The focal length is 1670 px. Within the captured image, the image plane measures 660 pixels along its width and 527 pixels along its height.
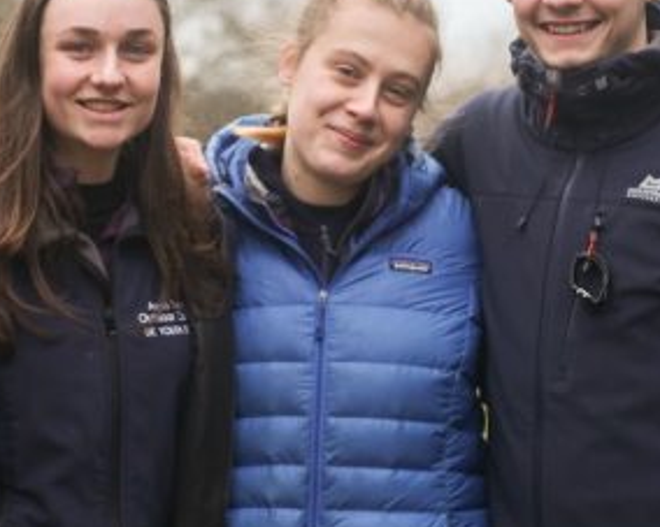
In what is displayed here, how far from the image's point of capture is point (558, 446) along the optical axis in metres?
3.51

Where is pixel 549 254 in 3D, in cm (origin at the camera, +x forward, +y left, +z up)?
(358, -47, 2)

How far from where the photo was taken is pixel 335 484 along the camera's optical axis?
352cm

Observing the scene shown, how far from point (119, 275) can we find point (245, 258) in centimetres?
31

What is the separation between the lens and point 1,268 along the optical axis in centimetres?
345

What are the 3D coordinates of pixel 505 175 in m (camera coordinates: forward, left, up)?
(3.76, -0.39, 0.20)

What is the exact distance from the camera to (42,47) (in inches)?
142

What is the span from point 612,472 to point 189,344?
3.03ft

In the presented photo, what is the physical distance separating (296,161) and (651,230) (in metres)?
0.83

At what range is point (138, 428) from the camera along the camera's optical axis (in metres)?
3.46

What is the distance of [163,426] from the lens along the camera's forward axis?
3.50 m

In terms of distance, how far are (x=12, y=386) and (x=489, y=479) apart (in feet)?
3.50

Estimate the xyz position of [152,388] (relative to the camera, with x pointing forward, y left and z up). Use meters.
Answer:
(3.48, 0.37, -0.26)

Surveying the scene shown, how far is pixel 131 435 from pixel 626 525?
3.40 feet

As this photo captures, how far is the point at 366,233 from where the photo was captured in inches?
145

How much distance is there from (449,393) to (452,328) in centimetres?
14

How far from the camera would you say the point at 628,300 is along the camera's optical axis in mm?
3470

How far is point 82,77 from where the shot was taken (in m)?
3.56
